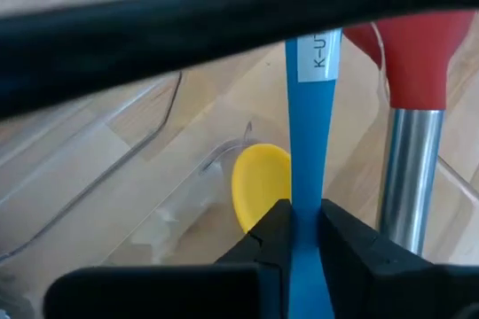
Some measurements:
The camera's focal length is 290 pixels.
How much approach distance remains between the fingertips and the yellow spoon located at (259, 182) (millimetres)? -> 44 mm
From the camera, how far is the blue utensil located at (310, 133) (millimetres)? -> 93 mm
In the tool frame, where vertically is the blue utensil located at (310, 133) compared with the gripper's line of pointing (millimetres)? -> up: 32 mm
